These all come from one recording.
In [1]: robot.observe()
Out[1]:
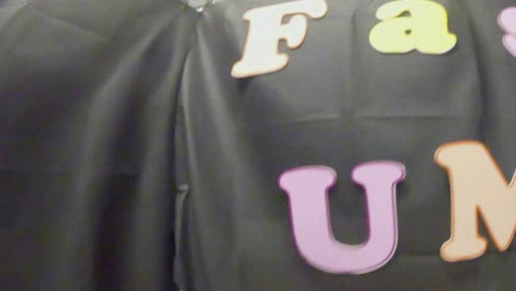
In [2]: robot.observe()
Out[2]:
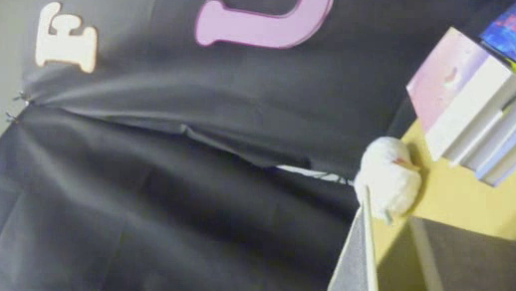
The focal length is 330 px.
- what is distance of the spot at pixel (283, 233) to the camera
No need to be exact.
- 0.81 metres
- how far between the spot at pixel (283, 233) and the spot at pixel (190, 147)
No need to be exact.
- 0.39 metres
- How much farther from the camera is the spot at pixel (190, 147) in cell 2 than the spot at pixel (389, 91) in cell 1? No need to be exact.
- 0.17 metres
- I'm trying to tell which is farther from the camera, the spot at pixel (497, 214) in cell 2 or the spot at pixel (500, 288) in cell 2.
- The spot at pixel (497, 214) in cell 2
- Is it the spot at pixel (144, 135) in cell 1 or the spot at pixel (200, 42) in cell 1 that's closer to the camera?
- The spot at pixel (144, 135) in cell 1
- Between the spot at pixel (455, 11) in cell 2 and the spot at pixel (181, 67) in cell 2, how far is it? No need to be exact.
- 0.70 metres
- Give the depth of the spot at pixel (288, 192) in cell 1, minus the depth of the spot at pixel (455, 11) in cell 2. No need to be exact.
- 0.22 metres
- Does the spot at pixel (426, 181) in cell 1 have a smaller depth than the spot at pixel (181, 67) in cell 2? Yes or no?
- Yes
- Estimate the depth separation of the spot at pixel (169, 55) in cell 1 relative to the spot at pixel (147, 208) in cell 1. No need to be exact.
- 0.16 metres
